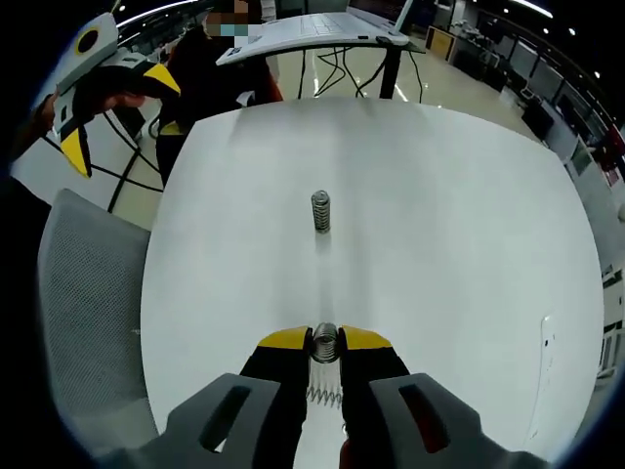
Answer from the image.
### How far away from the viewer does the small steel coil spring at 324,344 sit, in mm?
About 102 mm

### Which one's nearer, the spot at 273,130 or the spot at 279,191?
The spot at 279,191

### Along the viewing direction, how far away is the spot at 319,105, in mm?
About 311 mm

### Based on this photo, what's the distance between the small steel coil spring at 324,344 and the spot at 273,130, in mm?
About 300 mm

